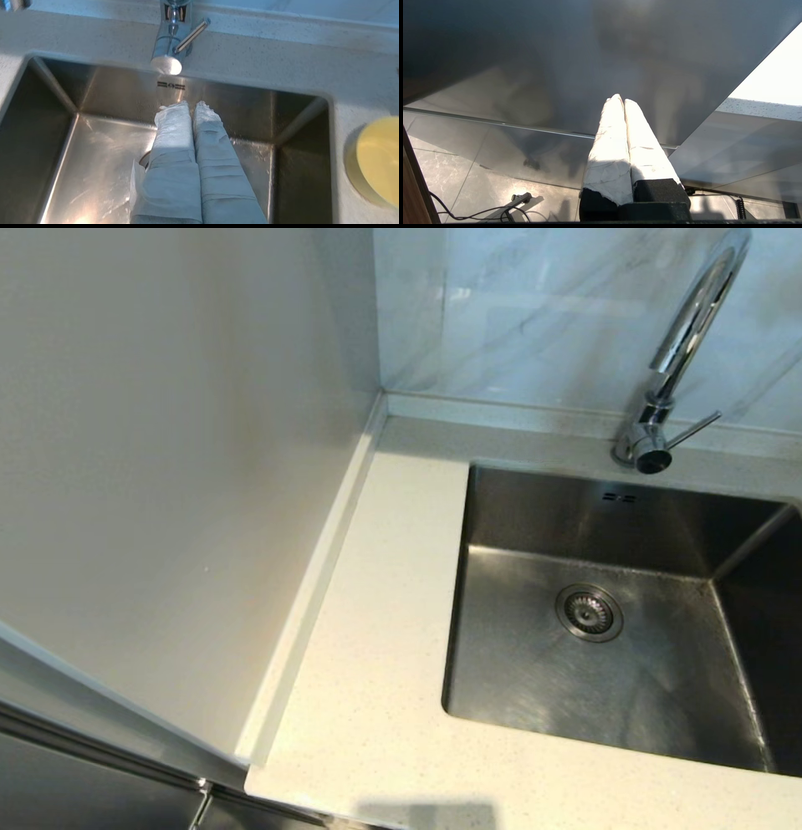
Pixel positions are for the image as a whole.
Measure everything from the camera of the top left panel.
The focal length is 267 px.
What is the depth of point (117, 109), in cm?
59.5
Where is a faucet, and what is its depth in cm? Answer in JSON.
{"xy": [172, 39], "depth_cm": 35.7}
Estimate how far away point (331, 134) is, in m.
0.39
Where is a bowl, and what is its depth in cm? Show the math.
Pixel: (390, 162)
Edge pixels: (385, 117), (385, 206)
Apparent span = 206 - 117 = 89 px
Real span ~ 11.6 cm
Distance from the camera = focal length * real span / apparent span = 267 * 11.6 / 89 = 34.8 cm
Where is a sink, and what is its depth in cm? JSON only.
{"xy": [96, 184], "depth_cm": 58.7}
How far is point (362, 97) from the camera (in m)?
0.40
